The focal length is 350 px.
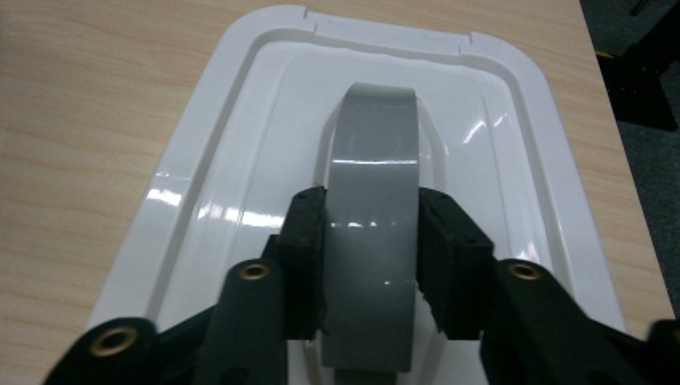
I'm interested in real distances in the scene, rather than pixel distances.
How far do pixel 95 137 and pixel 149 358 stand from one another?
0.131 meters

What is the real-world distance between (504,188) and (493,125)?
0.121 feet

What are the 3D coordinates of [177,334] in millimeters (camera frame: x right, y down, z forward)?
(-29, 26, 63)

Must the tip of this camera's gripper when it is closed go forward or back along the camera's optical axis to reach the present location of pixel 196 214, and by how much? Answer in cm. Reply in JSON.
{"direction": "forward", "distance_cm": 2.2}

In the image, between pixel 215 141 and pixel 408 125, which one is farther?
pixel 215 141

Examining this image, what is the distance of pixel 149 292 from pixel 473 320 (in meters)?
0.102

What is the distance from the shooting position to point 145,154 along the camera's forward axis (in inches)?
5.82

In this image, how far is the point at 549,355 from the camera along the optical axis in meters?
0.050

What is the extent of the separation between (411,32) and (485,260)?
166 millimetres

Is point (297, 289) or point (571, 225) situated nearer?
point (297, 289)

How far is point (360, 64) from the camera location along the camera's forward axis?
0.188 meters

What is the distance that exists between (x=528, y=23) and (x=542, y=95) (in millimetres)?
77

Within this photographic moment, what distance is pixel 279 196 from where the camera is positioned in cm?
14.2

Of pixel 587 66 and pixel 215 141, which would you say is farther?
pixel 587 66

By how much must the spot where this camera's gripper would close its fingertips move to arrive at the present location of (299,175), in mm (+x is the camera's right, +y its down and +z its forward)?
(-26, -16, 35)

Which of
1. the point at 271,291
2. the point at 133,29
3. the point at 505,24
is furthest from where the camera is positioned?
the point at 505,24

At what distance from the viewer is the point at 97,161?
0.472ft

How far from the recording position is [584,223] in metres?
0.143

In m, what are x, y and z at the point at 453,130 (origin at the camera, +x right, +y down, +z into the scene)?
(0.056, -0.031, 0.169)

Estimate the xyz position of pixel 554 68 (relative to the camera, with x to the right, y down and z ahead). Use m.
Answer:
(0.126, -0.073, 0.202)

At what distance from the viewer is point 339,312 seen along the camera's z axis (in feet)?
0.285

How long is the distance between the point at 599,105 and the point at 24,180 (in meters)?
0.276

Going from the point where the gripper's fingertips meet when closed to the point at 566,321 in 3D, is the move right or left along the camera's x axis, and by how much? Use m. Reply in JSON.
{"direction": "right", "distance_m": 0.028}

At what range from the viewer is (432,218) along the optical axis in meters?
0.086

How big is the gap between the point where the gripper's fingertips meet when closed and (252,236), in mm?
46

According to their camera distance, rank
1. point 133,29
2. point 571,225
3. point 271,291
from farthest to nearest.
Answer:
point 133,29, point 571,225, point 271,291

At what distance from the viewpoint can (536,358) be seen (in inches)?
2.02
